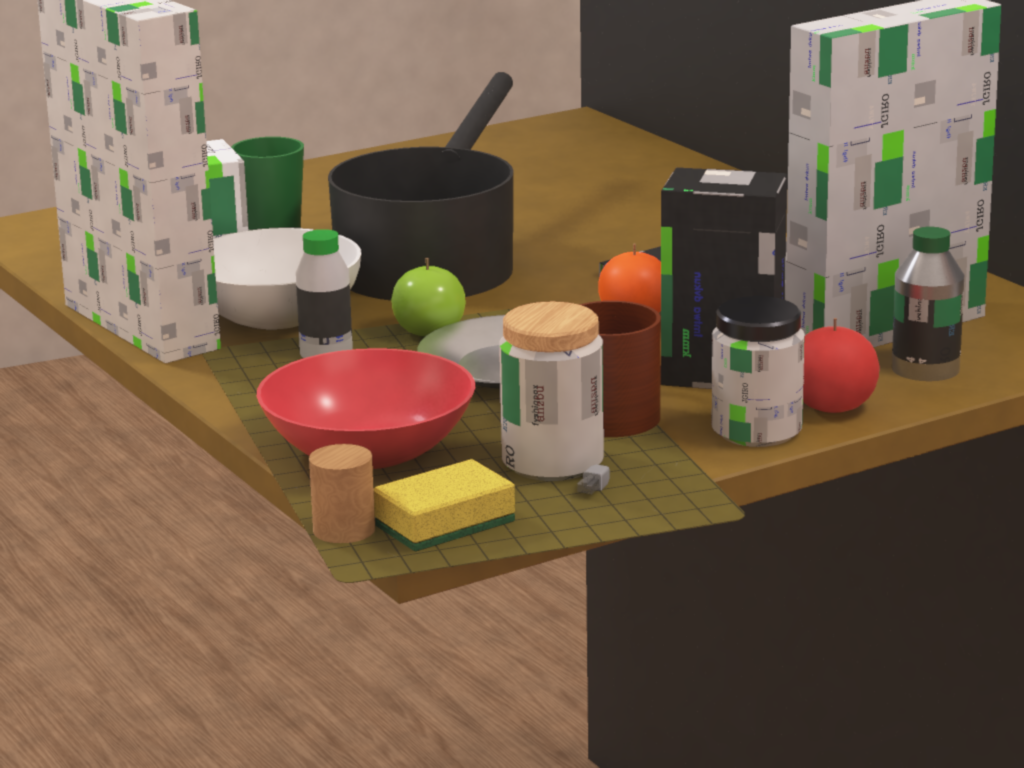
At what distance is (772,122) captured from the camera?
2.543 m

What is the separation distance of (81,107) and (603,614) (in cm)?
115.6

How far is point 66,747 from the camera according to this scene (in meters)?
3.227

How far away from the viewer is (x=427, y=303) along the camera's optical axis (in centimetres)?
214.3

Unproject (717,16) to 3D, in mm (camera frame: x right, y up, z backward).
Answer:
(211, 378, -2586)

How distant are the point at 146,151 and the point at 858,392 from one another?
0.612 m

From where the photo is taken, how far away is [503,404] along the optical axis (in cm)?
188.9

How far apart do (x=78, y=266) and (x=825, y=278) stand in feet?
2.166

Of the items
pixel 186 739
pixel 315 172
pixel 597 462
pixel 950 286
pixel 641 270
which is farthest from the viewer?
pixel 186 739

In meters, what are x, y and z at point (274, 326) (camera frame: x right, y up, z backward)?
(-0.206, 0.050, -2.187)

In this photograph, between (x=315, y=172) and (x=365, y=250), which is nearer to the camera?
(x=365, y=250)

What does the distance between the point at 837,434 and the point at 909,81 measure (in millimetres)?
312

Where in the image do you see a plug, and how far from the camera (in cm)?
(594, 479), 186.6 cm

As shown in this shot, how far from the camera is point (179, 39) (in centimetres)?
204.7

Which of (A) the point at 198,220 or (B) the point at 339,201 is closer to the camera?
(A) the point at 198,220

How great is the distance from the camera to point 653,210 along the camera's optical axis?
249.1 centimetres

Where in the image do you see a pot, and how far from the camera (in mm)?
(430, 226), 2233 mm

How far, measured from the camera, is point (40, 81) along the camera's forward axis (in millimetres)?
4317

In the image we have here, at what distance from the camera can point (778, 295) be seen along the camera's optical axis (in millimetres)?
2037
